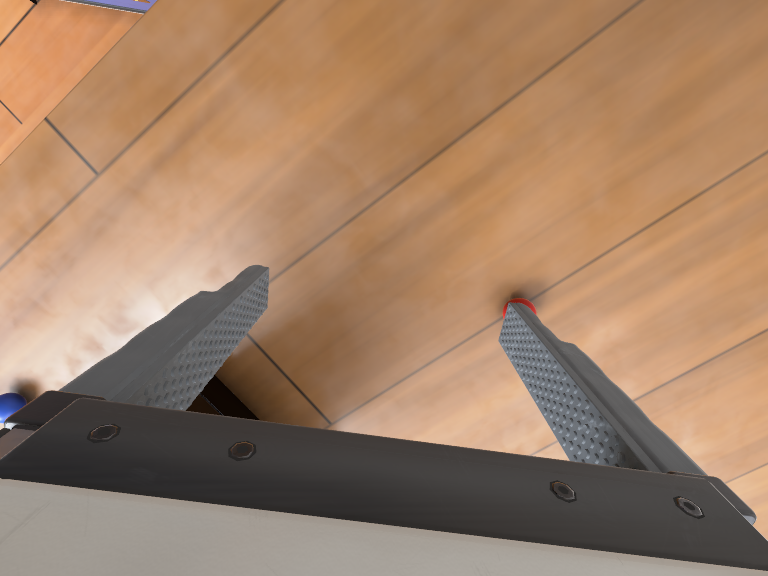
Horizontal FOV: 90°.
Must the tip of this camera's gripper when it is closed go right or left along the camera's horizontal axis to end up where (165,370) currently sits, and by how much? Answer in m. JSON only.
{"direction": "left", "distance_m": 0.063}

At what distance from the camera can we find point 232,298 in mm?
156

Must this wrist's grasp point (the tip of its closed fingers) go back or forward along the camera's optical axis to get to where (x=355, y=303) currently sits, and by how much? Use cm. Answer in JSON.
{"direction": "forward", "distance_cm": 11.1}

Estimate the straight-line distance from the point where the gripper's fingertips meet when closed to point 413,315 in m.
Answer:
0.116

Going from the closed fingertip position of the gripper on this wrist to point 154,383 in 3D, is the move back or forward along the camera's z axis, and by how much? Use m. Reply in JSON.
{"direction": "back", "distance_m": 0.105}

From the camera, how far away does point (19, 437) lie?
0.075 m

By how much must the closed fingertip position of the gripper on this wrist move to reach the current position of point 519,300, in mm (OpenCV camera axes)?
(105, 1, 92)

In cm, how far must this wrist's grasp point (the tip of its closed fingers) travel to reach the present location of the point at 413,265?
10.5

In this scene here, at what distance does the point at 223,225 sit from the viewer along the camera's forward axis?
29.9cm

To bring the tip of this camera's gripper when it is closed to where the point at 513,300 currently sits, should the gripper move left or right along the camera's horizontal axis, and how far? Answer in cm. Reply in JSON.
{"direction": "right", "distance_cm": 10.1}

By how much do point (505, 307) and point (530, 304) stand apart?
0.019 metres

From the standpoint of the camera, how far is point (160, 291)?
318mm

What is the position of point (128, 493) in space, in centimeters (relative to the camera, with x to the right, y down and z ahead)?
(-3.8, 3.1, 5.7)

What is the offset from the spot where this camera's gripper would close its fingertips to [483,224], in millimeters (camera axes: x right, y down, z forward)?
(75, -58, 88)

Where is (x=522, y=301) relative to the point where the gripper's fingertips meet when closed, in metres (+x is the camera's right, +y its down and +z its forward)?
(0.107, 0.001, 0.091)

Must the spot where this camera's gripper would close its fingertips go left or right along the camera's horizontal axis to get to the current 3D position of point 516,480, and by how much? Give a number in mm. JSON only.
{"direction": "right", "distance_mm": 23}

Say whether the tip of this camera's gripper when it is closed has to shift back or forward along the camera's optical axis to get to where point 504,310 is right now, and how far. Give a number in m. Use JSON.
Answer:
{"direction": "forward", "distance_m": 0.097}

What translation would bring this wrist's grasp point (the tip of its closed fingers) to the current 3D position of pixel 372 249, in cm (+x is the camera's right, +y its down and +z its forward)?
(-1.1, -4.0, 9.5)
